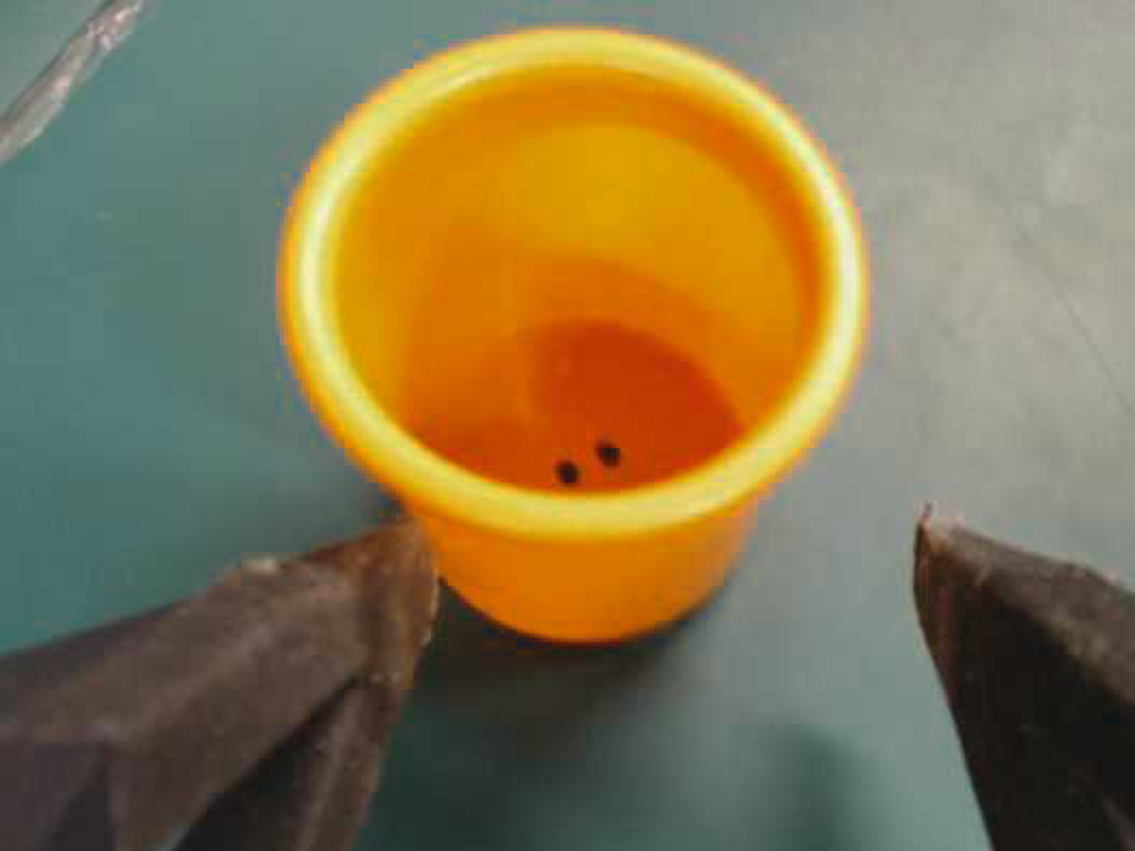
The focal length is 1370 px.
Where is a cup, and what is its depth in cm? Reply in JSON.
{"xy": [571, 259], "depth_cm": 16.3}
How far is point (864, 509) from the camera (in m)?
0.19
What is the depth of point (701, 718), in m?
0.18
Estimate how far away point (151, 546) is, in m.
0.18
